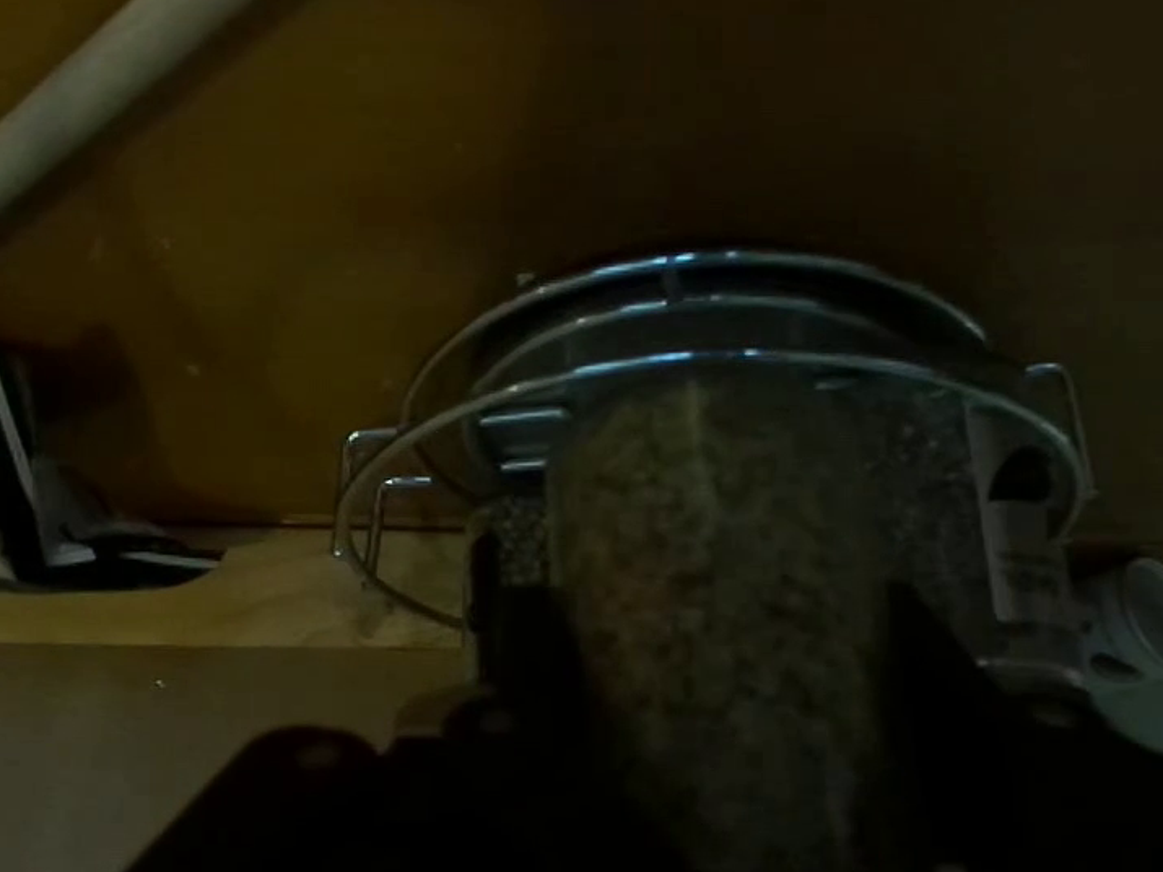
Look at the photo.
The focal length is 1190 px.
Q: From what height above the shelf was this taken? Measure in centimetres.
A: Approximately 16.8 cm
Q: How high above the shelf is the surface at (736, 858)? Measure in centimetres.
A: Approximately 14.5 cm
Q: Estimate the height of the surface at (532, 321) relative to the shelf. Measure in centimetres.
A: Approximately 1.9 cm
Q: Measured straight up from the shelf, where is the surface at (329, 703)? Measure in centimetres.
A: Approximately 6.2 cm
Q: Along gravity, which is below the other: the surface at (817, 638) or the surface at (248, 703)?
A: The surface at (248, 703)
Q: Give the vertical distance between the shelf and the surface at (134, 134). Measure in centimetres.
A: Approximately 0.0 cm
